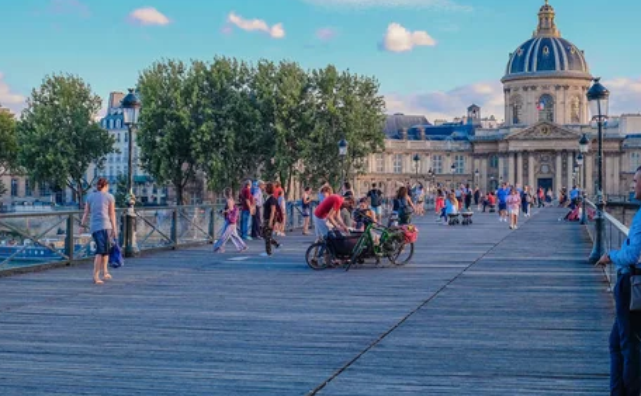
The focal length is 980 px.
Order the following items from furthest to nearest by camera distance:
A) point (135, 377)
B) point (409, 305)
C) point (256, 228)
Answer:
1. point (256, 228)
2. point (409, 305)
3. point (135, 377)

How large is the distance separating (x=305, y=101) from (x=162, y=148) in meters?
10.2

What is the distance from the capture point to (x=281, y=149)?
6444cm

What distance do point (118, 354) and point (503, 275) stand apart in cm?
1022

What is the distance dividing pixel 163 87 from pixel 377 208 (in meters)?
30.3

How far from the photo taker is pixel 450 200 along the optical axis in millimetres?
41875

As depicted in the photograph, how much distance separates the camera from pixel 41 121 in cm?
7319

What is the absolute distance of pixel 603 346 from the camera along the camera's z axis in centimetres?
1047

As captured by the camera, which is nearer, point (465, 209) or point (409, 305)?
point (409, 305)

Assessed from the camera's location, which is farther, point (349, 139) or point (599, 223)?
point (349, 139)

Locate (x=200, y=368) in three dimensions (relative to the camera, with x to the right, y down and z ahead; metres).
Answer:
(-1.11, 1.57, 9.07)

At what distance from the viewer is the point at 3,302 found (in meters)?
14.0

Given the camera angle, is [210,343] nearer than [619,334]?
No

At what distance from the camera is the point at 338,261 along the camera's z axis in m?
19.6

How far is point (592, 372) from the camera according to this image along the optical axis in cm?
901

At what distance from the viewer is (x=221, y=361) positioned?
9.41 metres

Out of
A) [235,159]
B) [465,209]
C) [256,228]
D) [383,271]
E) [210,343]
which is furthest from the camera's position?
[235,159]

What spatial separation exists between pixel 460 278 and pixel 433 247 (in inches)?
336

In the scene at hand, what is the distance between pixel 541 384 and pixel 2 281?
11260mm

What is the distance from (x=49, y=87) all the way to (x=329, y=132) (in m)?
23.4

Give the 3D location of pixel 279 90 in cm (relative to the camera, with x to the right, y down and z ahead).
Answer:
(-275, -713, 6526)

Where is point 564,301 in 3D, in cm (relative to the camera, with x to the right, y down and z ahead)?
(359, 152, 1447)

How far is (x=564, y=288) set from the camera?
16218 mm
